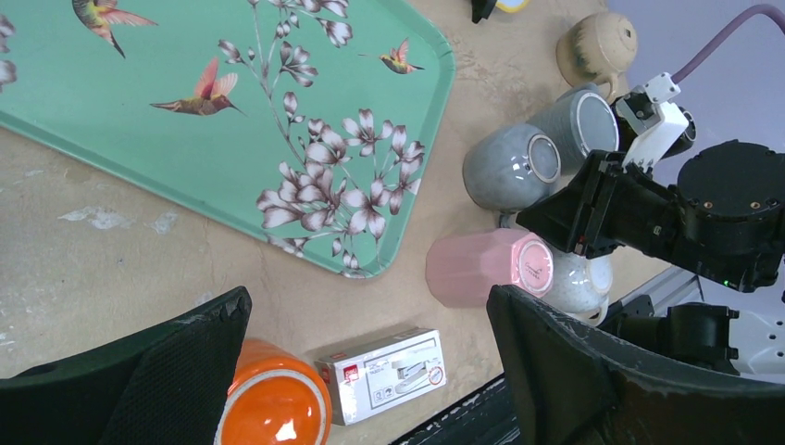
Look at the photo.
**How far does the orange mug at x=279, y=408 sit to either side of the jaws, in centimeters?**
6.7 left

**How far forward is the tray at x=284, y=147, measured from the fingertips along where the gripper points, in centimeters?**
20.9

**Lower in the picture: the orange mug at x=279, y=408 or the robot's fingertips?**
the orange mug at x=279, y=408

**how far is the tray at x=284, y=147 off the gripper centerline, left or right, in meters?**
0.094 left

